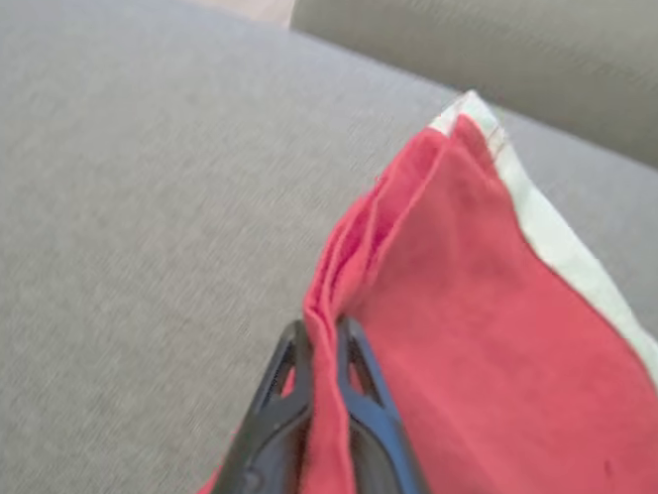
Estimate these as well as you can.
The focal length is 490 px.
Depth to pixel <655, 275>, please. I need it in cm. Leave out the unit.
21.6
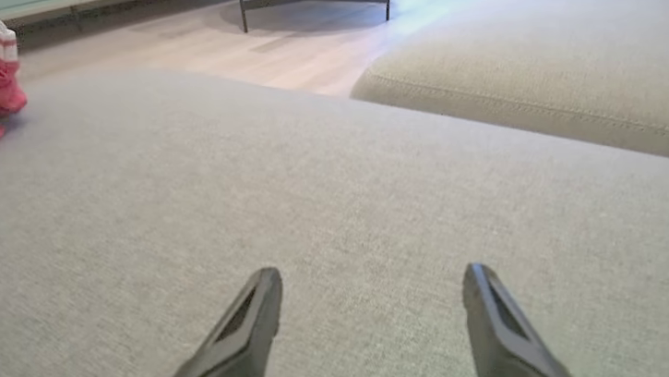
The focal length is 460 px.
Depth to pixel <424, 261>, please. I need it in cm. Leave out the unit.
20.0
